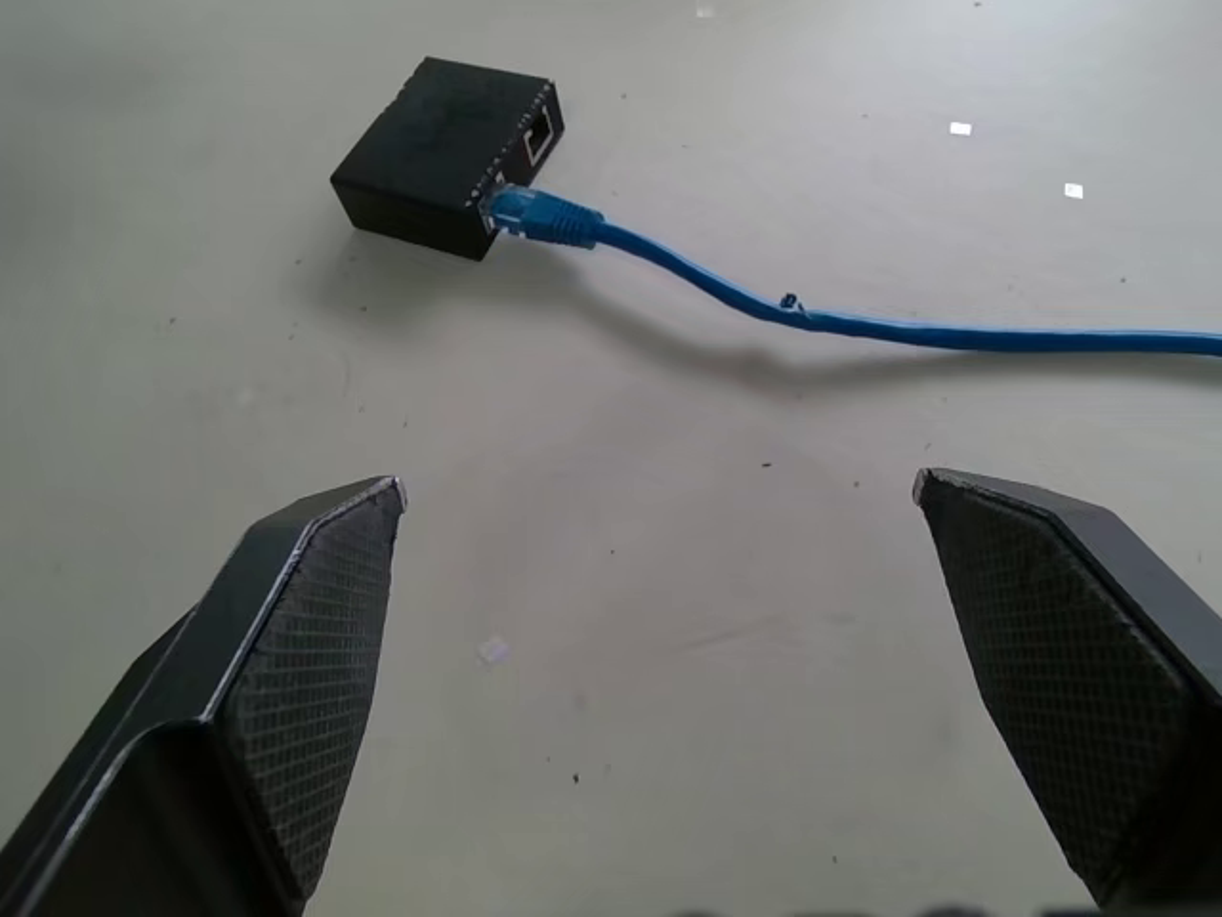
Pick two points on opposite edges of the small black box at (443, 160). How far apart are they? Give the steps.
Actual size ~ 5.6 cm
Opposite edges: (395, 236), (501, 72)
Apparent size = sqrt((501 - 395)**2 + (236 - 72)**2) = 195 px
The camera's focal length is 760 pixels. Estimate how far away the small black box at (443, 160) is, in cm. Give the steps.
Depth = focal length * actual size / apparent size = 760 * 5.6 / 195 = 21.8 cm
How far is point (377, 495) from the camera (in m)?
0.09
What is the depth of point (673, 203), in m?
0.21
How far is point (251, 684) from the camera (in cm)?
6.1
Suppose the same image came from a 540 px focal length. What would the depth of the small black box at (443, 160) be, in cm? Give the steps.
Depth = focal length * actual size / apparent size = 540 * 5.6 / 195 = 15.5 cm
